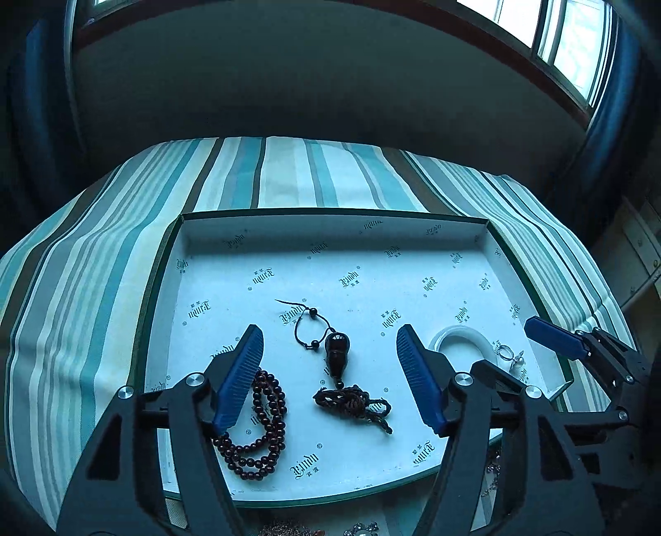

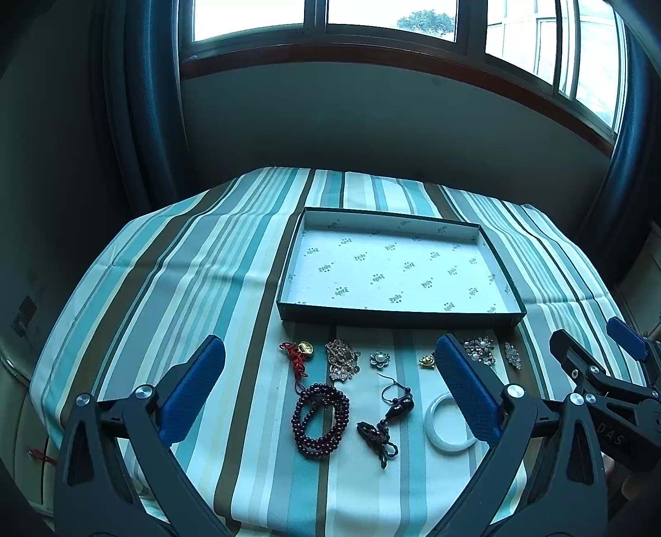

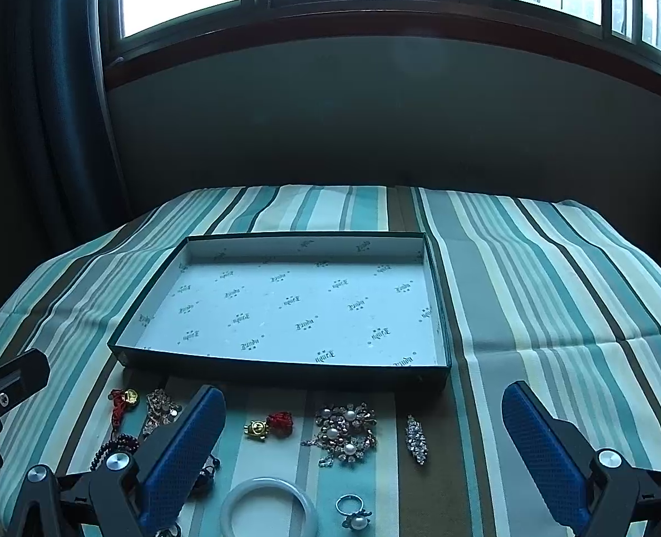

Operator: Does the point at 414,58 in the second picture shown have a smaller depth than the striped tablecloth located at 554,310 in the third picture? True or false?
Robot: False.
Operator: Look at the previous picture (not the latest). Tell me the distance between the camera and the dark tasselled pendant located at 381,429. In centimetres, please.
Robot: 20.4cm.
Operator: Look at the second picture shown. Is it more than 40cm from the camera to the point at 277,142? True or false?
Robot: True.
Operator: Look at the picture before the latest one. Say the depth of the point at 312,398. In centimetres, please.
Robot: 22.7cm.
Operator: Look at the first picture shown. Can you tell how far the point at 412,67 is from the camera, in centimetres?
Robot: 50.2cm.
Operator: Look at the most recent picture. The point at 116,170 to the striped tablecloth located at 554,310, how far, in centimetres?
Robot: 115.5cm.
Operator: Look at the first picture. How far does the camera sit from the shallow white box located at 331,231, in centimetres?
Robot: 23.4cm.
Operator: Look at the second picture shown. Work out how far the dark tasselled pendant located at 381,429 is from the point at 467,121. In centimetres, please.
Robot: 94.7cm.
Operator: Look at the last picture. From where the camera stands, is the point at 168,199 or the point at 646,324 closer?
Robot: The point at 646,324.
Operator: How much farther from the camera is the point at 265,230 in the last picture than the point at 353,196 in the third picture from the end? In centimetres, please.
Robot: 22.5cm.
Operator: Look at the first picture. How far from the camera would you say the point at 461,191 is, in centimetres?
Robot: 41.2cm.
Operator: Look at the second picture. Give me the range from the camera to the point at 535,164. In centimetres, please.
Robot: 73.4cm.
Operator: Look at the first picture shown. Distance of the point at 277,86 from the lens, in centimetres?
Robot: 51.4cm.
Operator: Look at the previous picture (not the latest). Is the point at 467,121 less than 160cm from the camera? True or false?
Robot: True.
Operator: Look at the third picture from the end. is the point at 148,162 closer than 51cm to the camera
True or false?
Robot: True.
